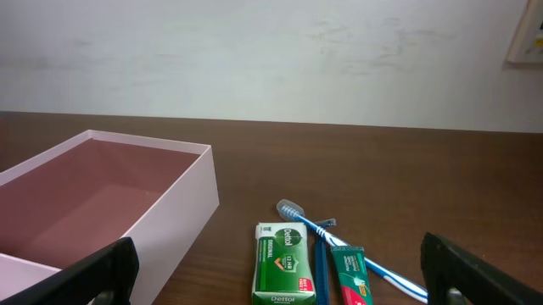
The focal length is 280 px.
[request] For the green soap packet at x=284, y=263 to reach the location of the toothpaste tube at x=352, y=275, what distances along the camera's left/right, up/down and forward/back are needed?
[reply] 0.063 metres to the right, 0.012 metres down, 0.000 metres back.
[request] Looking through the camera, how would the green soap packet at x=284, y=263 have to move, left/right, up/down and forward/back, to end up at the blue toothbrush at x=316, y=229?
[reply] 0.040 metres to the right, 0.016 metres up, 0.057 metres forward.
